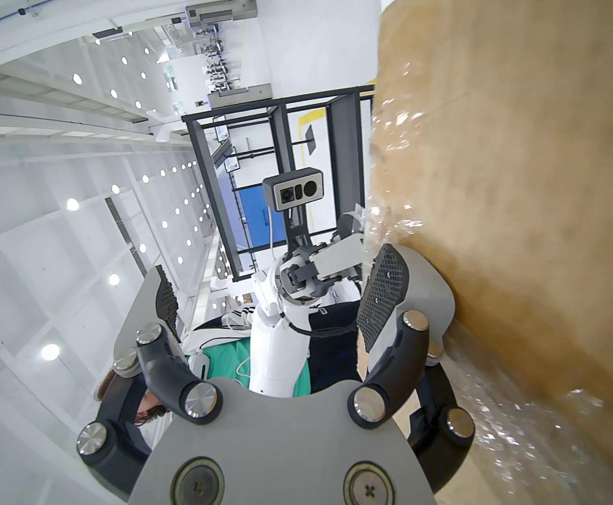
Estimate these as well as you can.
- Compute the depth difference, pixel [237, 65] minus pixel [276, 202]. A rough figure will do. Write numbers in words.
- thirteen feet
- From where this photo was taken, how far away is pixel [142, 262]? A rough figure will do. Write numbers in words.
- fifteen feet
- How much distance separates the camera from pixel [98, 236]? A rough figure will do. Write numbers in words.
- thirteen feet
